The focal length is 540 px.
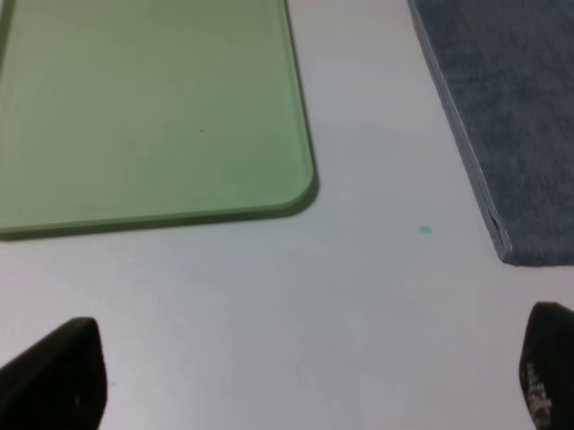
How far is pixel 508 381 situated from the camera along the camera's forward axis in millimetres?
348

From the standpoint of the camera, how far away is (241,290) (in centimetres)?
37.5

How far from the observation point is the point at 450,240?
0.401m

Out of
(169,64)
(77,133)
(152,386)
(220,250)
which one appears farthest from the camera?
(169,64)

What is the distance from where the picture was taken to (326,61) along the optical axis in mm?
496

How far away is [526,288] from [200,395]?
23.2cm

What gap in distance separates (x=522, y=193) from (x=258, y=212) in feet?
0.635

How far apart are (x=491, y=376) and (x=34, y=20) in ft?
1.597

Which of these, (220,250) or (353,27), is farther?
(353,27)

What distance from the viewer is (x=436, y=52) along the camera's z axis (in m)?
0.486

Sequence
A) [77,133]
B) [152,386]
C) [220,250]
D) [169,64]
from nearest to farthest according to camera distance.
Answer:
[152,386] < [220,250] < [77,133] < [169,64]

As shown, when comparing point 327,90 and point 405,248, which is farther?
point 327,90

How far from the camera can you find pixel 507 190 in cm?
40.2

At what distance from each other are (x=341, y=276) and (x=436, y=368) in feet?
0.280

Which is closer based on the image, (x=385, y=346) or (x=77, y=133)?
(x=385, y=346)

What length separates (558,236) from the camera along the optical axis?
38.2 centimetres

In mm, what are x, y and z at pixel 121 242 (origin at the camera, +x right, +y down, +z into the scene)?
(-118, 21, 392)

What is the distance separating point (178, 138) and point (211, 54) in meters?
0.100

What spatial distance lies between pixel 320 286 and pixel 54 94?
27.7 centimetres

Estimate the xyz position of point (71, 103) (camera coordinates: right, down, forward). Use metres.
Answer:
(-0.179, -0.090, 0.457)

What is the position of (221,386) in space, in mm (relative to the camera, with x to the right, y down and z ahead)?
(-40, 108, 340)

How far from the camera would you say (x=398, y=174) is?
431 millimetres

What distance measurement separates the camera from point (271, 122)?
0.452 m
